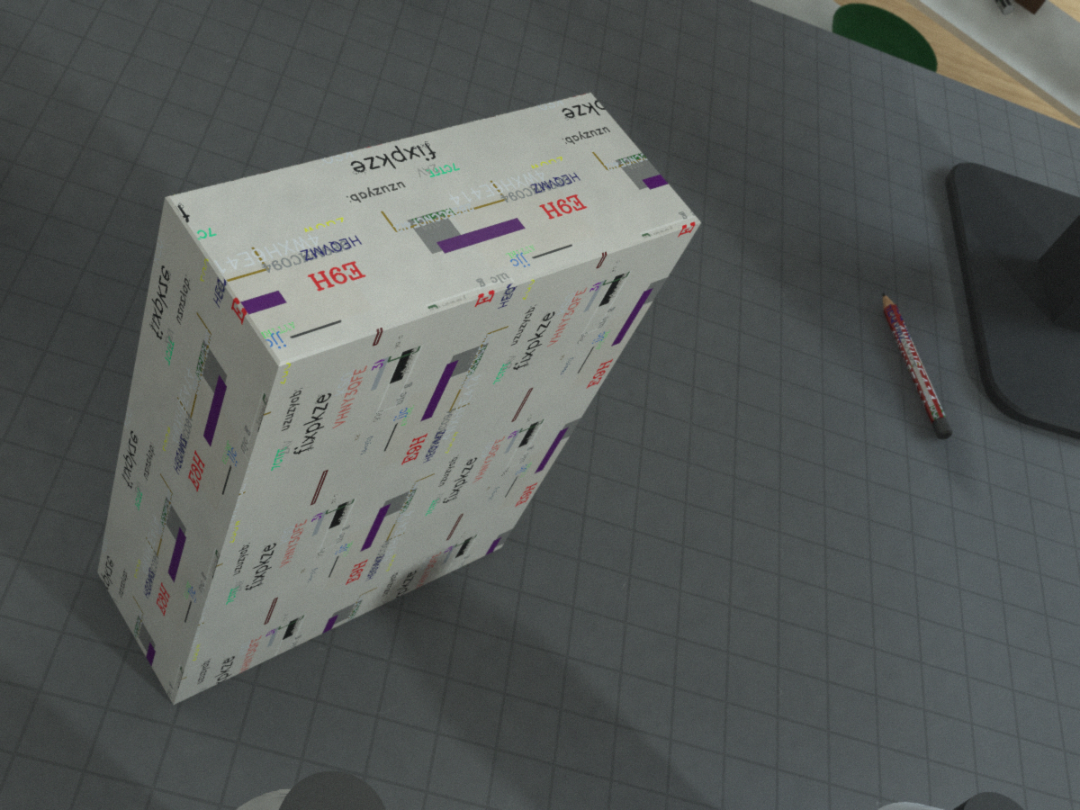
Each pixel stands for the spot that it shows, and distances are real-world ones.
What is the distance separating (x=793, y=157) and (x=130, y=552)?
52.8 centimetres

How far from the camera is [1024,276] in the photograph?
86.9cm

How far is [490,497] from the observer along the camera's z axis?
1.836ft

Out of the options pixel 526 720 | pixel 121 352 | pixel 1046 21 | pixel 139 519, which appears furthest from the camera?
pixel 1046 21

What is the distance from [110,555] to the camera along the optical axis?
0.533 metres

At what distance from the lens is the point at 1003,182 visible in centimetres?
92.5

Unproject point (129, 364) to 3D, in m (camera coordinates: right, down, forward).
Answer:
(-0.185, -0.018, 0.618)

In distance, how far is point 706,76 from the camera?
0.899 meters

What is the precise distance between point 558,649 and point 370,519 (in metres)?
0.143

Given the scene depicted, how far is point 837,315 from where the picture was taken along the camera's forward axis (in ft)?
2.629

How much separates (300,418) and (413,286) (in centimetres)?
5.1

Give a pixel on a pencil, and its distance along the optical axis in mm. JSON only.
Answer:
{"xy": [916, 370], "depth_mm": 785}

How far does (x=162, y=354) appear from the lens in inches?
16.83

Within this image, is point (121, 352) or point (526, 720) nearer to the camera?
point (526, 720)

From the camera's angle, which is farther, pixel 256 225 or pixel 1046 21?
pixel 1046 21

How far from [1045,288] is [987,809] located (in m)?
0.499

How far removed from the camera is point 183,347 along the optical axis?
0.414 metres

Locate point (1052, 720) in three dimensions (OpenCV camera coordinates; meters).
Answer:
(0.252, 0.155, 0.675)
